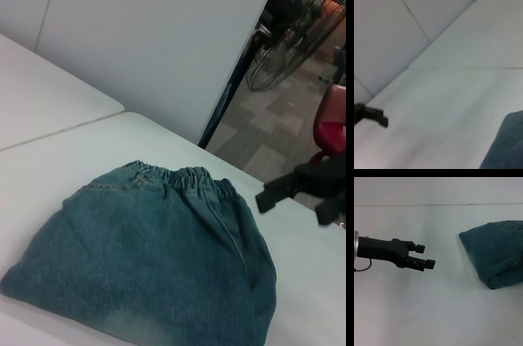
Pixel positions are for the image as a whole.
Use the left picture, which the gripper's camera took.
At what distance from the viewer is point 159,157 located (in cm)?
70.4

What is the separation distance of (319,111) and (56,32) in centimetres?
92.0

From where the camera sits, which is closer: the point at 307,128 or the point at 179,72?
the point at 179,72

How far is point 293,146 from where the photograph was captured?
344.1 centimetres

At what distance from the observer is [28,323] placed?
1.120 feet

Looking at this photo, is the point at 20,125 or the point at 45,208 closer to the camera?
the point at 45,208

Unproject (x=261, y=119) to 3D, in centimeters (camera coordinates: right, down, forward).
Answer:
(74.8, -45.0, 370.5)

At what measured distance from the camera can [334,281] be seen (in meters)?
0.58

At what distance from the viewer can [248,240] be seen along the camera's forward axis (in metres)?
0.47

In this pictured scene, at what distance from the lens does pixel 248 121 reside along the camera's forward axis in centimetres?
353.5

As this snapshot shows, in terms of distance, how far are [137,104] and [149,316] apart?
1.891ft

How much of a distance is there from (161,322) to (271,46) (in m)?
1.30

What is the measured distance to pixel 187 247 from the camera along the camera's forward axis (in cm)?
43.3

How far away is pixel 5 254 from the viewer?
0.39m

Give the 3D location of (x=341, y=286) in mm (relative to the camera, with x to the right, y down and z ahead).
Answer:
(223, 151, 579)

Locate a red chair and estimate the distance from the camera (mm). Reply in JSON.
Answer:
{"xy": [341, 119], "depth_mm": 1493}

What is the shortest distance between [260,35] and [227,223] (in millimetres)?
1157

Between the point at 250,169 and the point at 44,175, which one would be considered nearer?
the point at 44,175
